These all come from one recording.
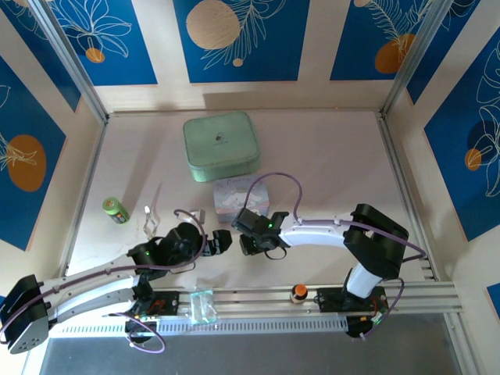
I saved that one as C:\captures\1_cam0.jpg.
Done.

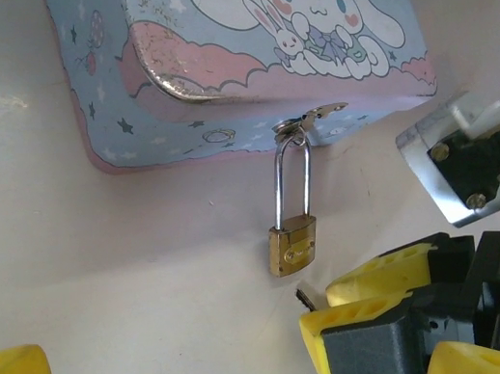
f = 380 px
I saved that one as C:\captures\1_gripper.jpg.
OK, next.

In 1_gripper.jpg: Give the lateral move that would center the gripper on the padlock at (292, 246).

Approximately 2.8 cm right.

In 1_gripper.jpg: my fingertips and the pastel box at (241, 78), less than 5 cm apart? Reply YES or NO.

NO

